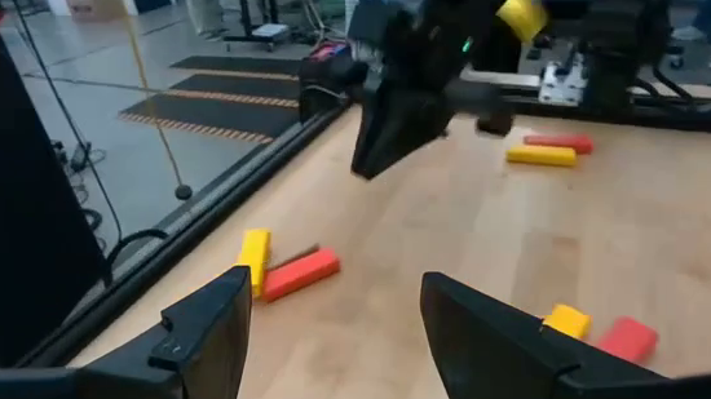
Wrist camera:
Query: A vertical partition drawn in the image halfway between the red block seen at [317, 266] and the yellow block seen at [566, 319] splits the picture in two. Which part holds the yellow block seen at [566, 319]: left or right?
Result: right
Query: If this photo were mirrored horizontally, which would appear on the left, the red block seen at [317, 266] or the yellow block seen at [566, 319]?
Result: the yellow block
